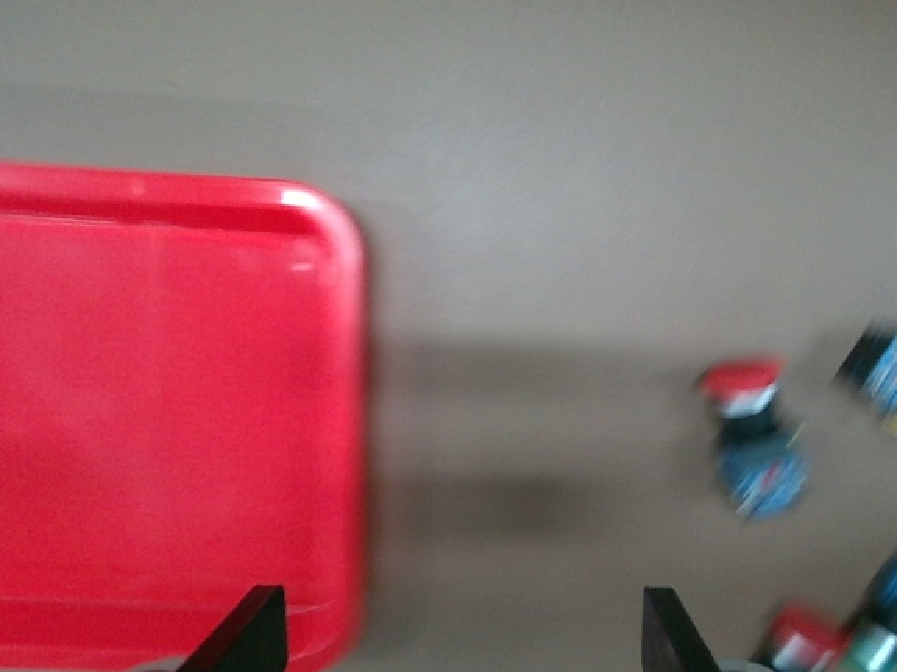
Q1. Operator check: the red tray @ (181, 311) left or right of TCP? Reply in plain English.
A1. With the gripper as reference, the red tray sits to the left.

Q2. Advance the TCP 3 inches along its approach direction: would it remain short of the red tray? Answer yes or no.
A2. Yes.

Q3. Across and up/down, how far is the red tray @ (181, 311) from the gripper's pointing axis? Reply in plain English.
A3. The alignment correction needed for the red tray @ (181, 311) in the tool frame is 6.4 inches left and 3.2 inches up.

